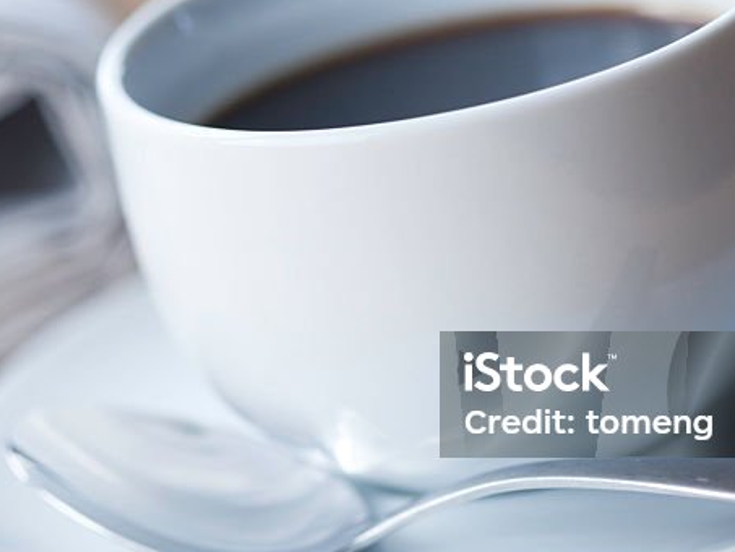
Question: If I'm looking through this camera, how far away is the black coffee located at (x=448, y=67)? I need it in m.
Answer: Somewhere near 0.357 m.

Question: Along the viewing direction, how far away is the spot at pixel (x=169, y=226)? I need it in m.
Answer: 0.317 m or so.

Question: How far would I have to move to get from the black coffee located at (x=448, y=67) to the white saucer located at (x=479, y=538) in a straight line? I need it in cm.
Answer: That's roughly 7.7 cm.

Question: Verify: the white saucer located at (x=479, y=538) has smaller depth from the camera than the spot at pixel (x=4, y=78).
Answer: yes

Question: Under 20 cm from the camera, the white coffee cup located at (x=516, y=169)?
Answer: no

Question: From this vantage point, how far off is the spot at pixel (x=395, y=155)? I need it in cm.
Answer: Looks like 29.2 cm.

